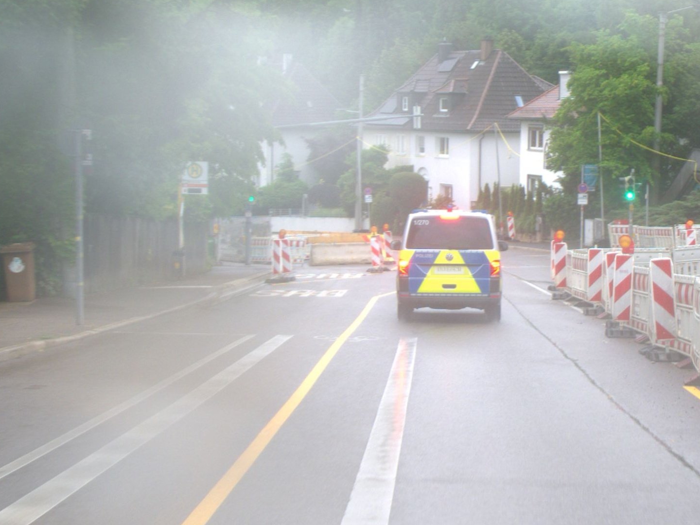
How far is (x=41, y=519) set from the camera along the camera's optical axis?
8.98m

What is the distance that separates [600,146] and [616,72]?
336 centimetres

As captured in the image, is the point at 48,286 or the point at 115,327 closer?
the point at 115,327

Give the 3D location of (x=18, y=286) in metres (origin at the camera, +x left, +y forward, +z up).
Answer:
(6.27, 31.53, -0.44)

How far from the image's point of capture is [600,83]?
7351 centimetres

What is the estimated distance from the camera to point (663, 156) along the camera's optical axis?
74410mm

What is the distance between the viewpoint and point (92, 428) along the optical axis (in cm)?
1317

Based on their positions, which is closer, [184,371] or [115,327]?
[184,371]

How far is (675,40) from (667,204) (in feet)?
23.4

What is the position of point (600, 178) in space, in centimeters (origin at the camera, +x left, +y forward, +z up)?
(-1065, 7090, 358)

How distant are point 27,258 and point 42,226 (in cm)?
146

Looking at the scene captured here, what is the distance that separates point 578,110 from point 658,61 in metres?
4.07

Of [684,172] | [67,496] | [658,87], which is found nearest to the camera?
[67,496]

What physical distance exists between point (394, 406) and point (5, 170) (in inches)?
637

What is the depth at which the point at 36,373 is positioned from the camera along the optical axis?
708 inches

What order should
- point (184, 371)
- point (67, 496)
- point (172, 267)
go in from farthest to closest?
1. point (172, 267)
2. point (184, 371)
3. point (67, 496)

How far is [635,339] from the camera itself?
83.6ft

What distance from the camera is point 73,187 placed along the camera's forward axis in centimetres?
3011

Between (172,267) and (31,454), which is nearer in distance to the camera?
(31,454)

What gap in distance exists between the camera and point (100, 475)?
1078 centimetres

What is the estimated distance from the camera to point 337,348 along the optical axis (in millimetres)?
22448

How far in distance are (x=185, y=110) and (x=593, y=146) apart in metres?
40.5

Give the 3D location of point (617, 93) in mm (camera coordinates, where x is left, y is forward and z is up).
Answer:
(-11524, 71857, 7267)
